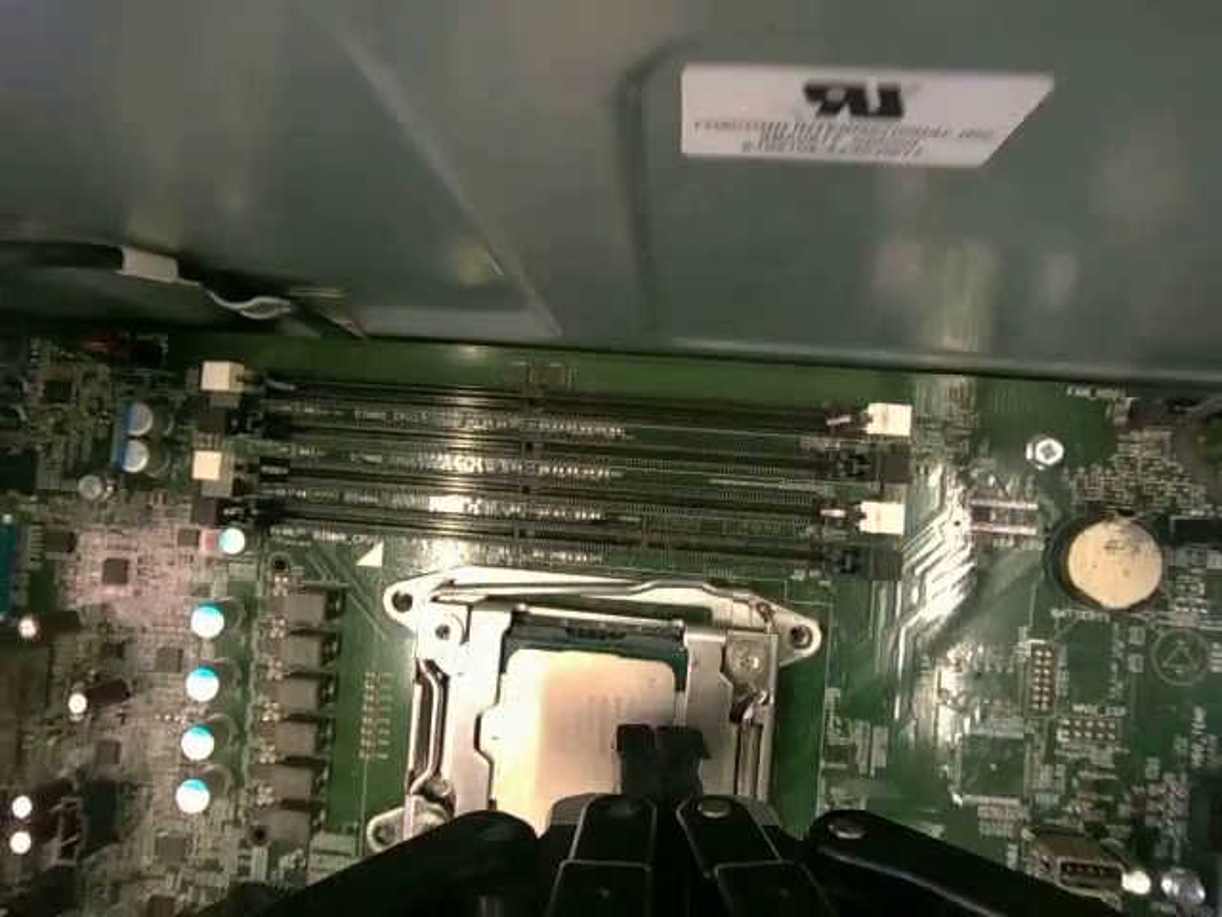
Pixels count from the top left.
Query: Would you mind estimating how wide the coin battery is (centimetres)?
Result: 2.0 cm
Query: Let me check the distance from the coin battery at (1112,558) to the cpu at (558,705).
Options: 23.3 cm | 7.0 cm | 3.9 cm | 12.8 cm
Result: 12.8 cm
